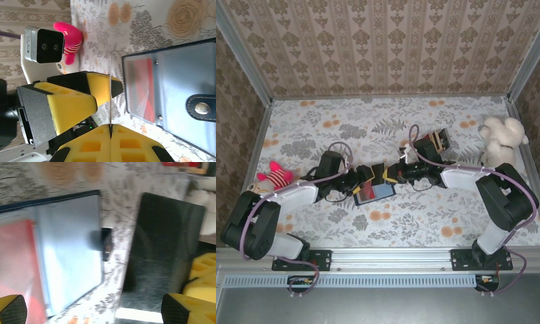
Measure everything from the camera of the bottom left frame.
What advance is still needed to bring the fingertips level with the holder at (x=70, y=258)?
6.2 centimeters
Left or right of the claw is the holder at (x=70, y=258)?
Left
